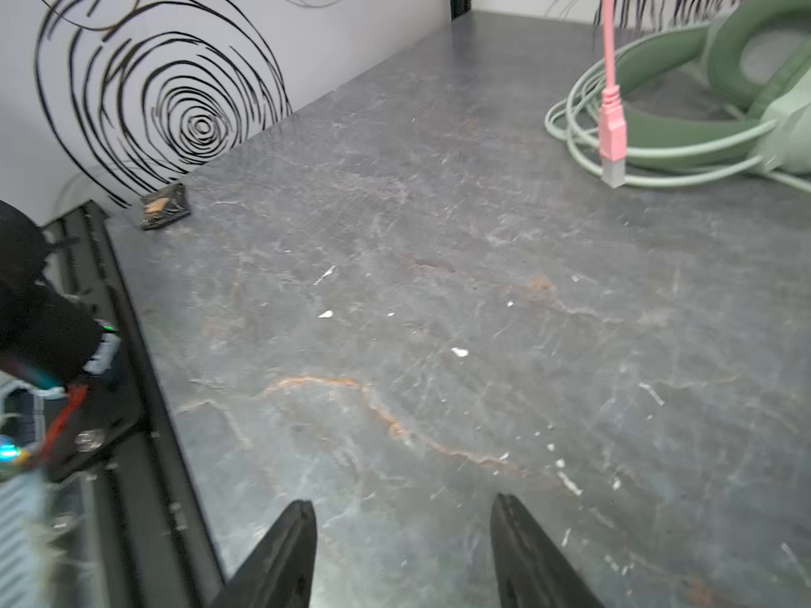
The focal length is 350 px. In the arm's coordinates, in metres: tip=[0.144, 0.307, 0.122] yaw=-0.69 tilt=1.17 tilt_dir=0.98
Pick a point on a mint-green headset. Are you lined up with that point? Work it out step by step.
Mint-green headset: pixel (781, 109)
Where the gripper would land if lowered straight down: (445, 563)
Error right in the image ≈ 0.266 m
Error up in the image ≈ 0.237 m
Image right, in the arm's axes = (cos(yaw), sin(yaw)) = (cos(-0.69), sin(-0.69)) = (0.771, -0.637)
Image up, in the arm's axes = (-sin(yaw), cos(yaw)) = (0.637, 0.771)
Move = error right × image right + error up × image up = 0.266 × (0.771, -0.637) + 0.237 × (0.637, 0.771) = (0.356, 0.013) m
Target = tip + move = (0.144, 0.307) + (0.356, 0.013) = (0.500, 0.320) m
Distance to move = √(0.356² + 0.013²) = 0.356 m
Lined up (within 0.02 m)? 0.356 ≥ 0.02, so no
